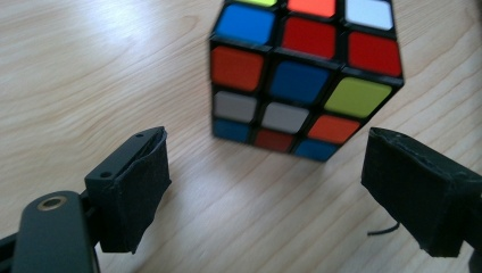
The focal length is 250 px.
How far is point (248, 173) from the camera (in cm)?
11.1
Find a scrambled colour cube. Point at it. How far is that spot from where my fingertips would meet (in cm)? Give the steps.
Where the fingertips would meet: at (262, 140), depth ≈ 11.2 cm
Scrambled colour cube: at (304, 80), depth ≈ 7.9 cm
Forward = object depth - fingertip depth = 7.9 - 11.2 = -3.3 cm
Right of the fingertips ≈ 1.0 cm
Down from the fingertips ≈ -2.0 cm
Distance = sqrt(forward^2 + right^2 + down^2) = sqrt((-3.3)^2 + 1.0^2 + (-2.0)^2) = 4.0 cm
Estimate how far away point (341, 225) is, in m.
0.103
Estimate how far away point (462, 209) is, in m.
0.060
